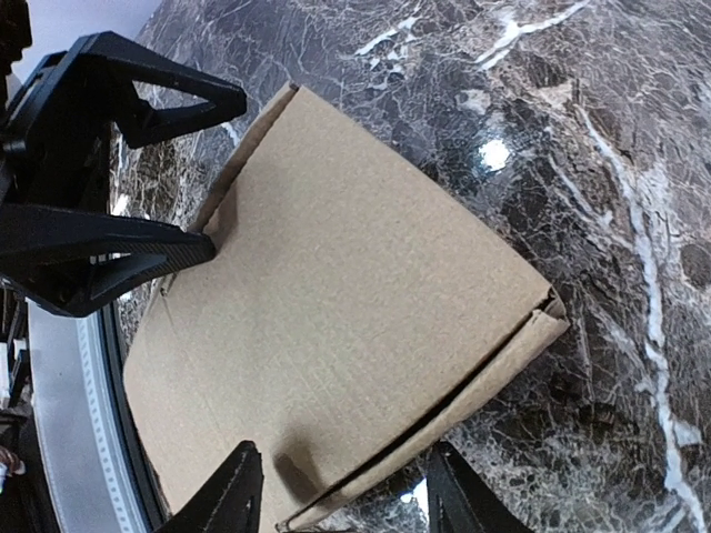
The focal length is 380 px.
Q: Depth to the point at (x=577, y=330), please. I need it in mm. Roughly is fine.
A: 116 mm
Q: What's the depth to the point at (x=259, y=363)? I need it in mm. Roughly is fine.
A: 113 mm
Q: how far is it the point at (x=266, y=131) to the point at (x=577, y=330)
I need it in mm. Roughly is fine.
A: 131 mm
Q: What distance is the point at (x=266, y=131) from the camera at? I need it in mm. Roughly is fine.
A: 128 mm
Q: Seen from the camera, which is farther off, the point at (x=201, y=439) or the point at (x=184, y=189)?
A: the point at (x=184, y=189)
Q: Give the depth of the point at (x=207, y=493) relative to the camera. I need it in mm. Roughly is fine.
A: 65 mm
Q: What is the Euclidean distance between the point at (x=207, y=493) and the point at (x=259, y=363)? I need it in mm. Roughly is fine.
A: 51 mm
